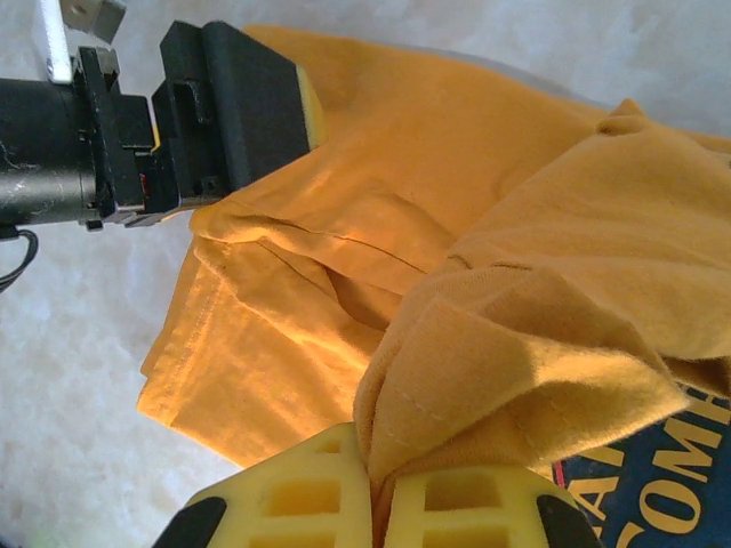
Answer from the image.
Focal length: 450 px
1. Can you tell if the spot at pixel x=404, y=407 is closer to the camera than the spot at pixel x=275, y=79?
yes
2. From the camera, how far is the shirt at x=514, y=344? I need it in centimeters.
About 6.9 cm from the camera.
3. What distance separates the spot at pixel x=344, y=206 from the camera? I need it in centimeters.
Roughly 25.7 cm from the viewpoint.
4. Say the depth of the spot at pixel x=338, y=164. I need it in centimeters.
25.6 cm, roughly.
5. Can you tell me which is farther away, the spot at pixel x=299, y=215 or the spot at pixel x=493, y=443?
That would be the spot at pixel x=299, y=215.
